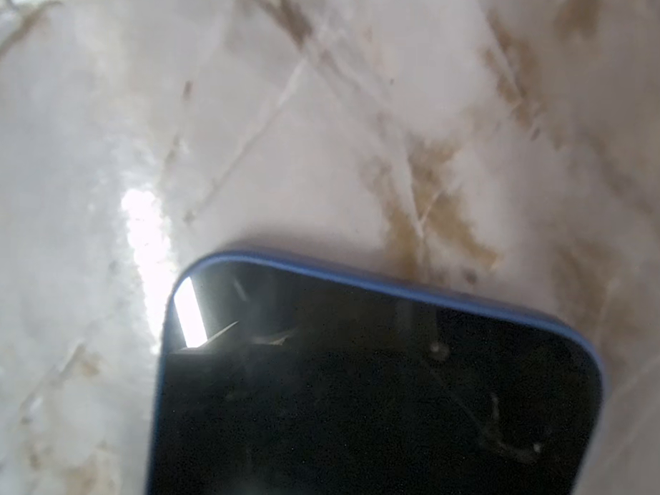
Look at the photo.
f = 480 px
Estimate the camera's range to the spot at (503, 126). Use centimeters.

7.9 centimeters

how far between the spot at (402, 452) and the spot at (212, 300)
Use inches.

1.5 inches

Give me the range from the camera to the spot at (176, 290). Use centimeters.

7.6 centimeters

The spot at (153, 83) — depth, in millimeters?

81 millimeters

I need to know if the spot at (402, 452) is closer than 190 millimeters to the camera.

Yep

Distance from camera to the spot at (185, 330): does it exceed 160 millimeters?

Nope

